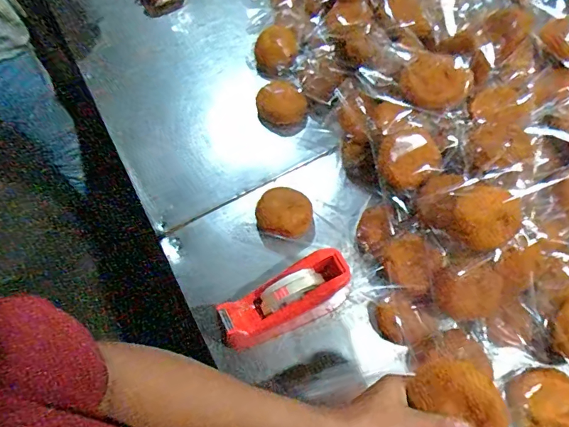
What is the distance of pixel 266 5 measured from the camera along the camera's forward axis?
2.964 ft

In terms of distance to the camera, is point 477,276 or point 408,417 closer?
point 408,417

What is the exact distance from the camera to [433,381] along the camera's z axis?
0.43 m

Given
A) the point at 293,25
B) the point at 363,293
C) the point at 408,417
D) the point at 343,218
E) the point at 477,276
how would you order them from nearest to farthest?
the point at 408,417, the point at 477,276, the point at 363,293, the point at 343,218, the point at 293,25

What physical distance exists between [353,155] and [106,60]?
1.963 feet

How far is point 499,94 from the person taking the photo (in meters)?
0.72

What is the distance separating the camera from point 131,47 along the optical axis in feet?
3.12

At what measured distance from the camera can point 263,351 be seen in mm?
645

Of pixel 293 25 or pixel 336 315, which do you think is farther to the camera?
pixel 293 25

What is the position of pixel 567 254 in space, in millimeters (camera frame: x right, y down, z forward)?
(421, 61, 633)

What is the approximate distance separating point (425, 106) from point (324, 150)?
0.20 metres

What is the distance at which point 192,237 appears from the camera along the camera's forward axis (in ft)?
2.40

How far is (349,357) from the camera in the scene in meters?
0.64

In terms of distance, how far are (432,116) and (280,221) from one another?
0.30m

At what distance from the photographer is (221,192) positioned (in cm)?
76.9

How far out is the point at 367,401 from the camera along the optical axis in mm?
422

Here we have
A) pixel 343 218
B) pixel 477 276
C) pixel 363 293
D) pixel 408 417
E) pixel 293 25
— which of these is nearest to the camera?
pixel 408 417

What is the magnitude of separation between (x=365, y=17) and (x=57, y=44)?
70.2cm

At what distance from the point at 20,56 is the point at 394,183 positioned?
80.7 cm

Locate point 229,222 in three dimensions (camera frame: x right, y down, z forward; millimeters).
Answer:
(-96, 16, 737)

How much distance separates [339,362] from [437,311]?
6.40 inches

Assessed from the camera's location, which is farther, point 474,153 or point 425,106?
point 425,106

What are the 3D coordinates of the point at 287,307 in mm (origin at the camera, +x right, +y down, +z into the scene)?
(4, 130, 593)
